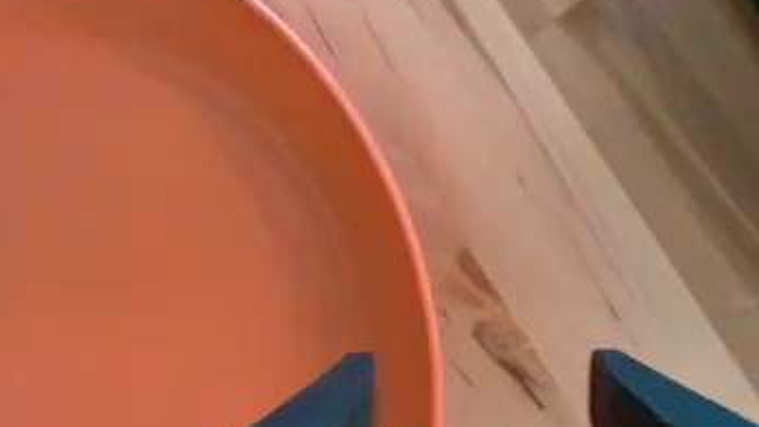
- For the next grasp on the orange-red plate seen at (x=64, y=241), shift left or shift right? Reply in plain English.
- My answer: left.
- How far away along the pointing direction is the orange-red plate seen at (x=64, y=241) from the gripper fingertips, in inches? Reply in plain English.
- Approximately 4.7 inches.
